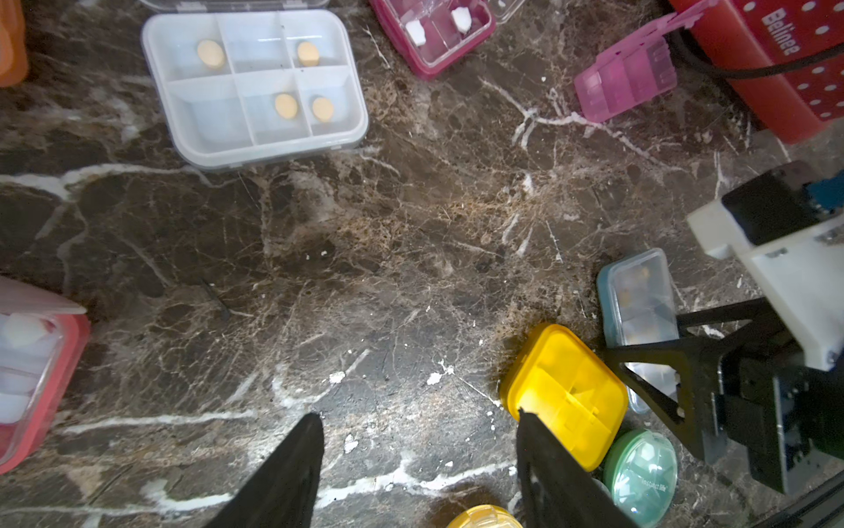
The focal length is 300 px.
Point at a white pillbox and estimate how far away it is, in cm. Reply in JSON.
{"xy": [256, 86], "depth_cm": 14.8}
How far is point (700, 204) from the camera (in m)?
0.289
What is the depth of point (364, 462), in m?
0.184
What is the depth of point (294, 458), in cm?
7.5
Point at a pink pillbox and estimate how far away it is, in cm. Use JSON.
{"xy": [625, 78], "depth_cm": 22.4}
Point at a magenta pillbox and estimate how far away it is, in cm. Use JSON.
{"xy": [433, 31], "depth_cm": 18.8}
